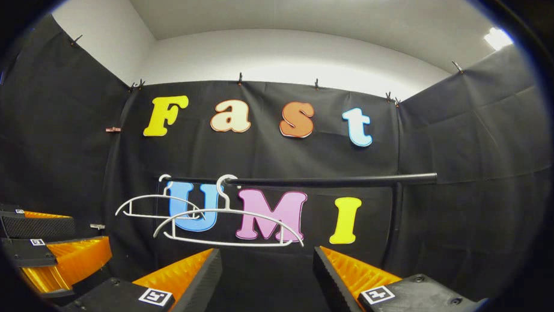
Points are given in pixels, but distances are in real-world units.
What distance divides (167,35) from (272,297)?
3.006 metres

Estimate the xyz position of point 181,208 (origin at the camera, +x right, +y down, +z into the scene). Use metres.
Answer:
(-0.489, 0.308, 0.870)

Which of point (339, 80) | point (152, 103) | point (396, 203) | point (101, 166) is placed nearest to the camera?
point (396, 203)

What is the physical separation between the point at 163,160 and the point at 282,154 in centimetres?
66.8

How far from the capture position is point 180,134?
100.0cm

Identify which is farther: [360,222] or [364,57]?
[364,57]

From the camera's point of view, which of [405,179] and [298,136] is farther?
[298,136]

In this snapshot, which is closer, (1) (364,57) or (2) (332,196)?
(2) (332,196)

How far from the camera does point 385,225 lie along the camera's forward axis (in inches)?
37.23

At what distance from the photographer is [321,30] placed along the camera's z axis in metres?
1.848

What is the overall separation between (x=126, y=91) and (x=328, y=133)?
1.457m

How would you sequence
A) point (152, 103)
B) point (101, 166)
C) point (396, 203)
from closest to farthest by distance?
point (396, 203) → point (101, 166) → point (152, 103)

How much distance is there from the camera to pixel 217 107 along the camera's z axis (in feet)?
3.528

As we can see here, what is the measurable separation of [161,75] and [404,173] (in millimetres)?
2093

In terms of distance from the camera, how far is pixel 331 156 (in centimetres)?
104.2

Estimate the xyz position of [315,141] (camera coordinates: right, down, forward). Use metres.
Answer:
(0.215, -0.092, 1.063)

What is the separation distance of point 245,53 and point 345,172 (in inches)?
59.83

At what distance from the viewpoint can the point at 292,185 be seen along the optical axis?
341 millimetres

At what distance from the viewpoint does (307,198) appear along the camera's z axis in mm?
957

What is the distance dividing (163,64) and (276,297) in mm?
2264

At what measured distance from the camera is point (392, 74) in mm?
1675

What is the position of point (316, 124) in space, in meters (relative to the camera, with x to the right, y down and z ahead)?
(0.232, -0.212, 1.100)

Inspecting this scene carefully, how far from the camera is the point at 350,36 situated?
6.061 feet
